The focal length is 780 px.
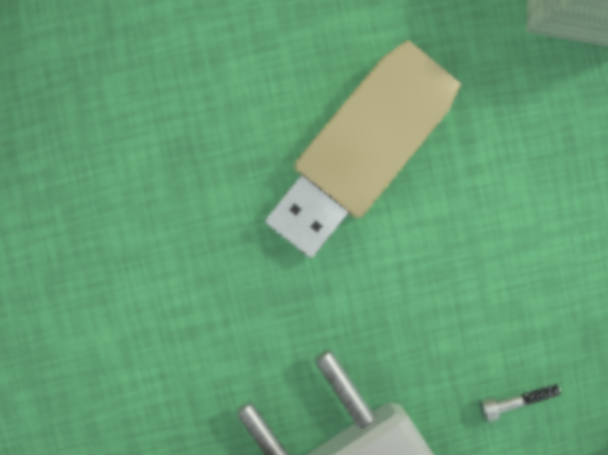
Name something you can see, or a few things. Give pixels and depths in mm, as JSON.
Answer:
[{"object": "bolt", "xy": [511, 403], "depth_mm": 157}]

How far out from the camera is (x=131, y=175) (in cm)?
15.8

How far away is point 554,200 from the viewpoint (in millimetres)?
162

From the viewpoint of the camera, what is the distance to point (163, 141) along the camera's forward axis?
0.158 metres

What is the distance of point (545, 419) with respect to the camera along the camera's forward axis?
0.162m
